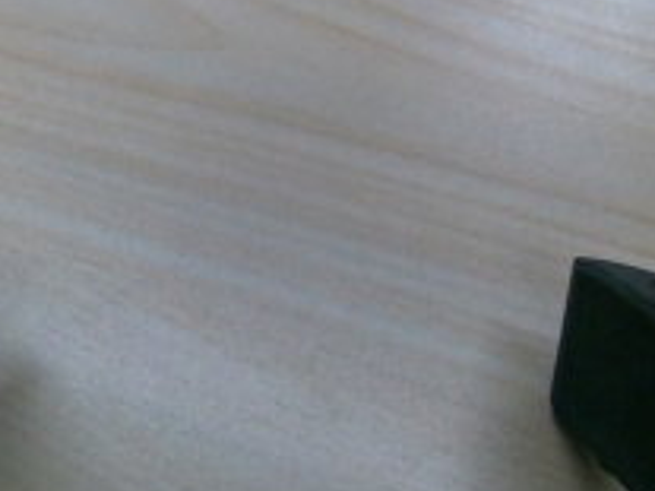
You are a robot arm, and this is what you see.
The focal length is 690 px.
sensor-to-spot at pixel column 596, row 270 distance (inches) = 3.5
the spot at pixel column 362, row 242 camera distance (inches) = 4.7
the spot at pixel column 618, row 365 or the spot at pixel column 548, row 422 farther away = spot at pixel column 548, row 422
